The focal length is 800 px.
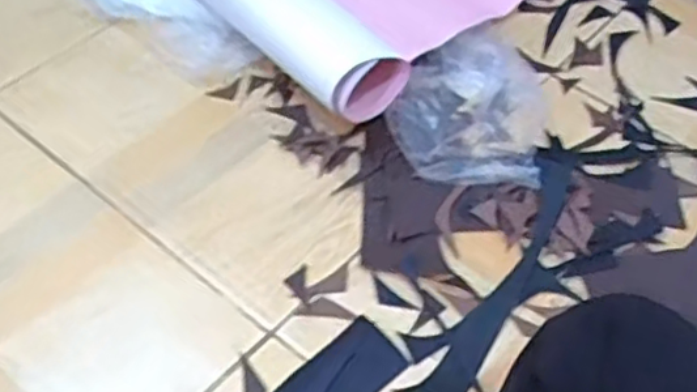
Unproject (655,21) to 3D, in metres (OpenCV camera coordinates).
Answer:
(0.337, -0.193, 0.850)

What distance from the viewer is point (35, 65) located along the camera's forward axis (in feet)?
2.788

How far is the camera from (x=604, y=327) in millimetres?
473

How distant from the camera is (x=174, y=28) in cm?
87.0

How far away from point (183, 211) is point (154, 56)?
0.670 ft

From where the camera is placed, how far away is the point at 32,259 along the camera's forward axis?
0.699m

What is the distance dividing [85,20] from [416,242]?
44.6 centimetres

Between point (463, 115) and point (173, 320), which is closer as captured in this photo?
point (173, 320)

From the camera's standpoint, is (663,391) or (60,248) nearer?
(663,391)

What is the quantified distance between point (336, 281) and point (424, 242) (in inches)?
3.22

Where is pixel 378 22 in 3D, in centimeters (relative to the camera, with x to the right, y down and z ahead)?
(4.1, -22.8, 106.1)

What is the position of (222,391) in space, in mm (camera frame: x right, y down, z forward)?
(-94, 148, 619)

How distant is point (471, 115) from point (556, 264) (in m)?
0.195

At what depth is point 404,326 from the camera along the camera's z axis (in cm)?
63.9

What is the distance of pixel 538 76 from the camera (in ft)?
2.622

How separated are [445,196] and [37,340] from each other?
348 mm

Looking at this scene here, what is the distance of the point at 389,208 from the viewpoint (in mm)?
711

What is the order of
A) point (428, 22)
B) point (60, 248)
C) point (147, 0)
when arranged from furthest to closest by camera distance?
point (428, 22)
point (147, 0)
point (60, 248)

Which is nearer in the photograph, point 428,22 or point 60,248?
point 60,248

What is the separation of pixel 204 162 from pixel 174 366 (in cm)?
20.6

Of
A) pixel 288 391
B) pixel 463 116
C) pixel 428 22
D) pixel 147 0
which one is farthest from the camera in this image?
pixel 428 22

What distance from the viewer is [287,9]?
80.5cm

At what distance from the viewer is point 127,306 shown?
26.44 inches
